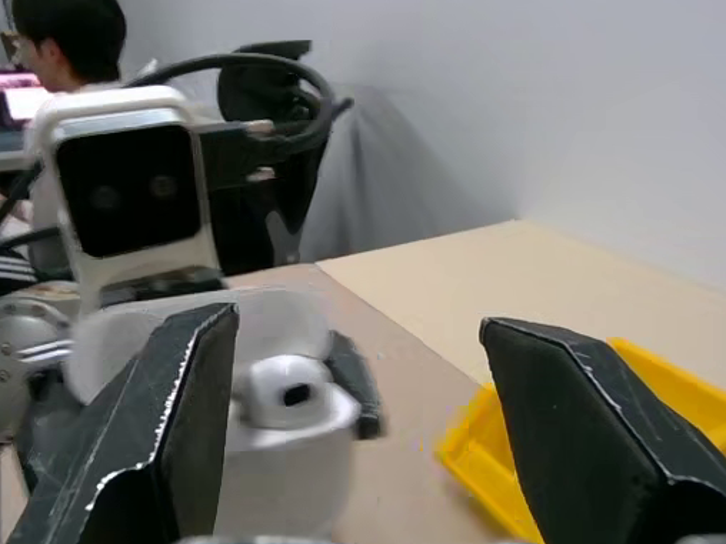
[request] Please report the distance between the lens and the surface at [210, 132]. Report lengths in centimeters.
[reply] 19.8
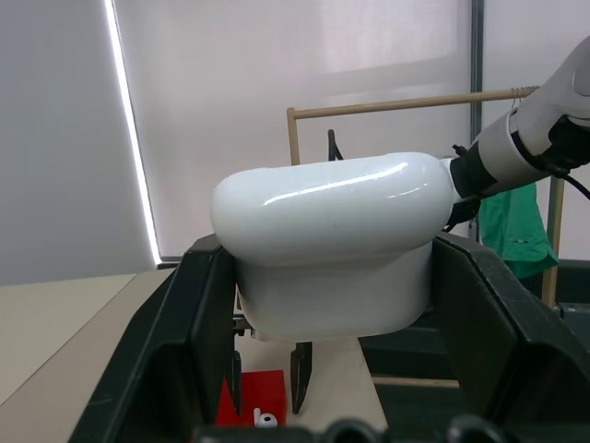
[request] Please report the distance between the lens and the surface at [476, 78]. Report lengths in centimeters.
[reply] 95.9
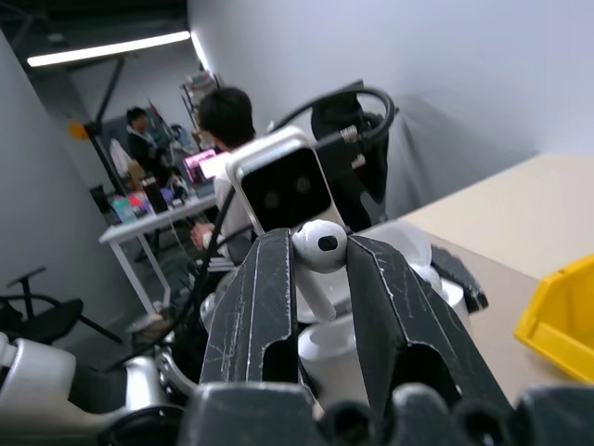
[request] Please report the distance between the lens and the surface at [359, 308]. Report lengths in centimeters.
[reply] 8.4
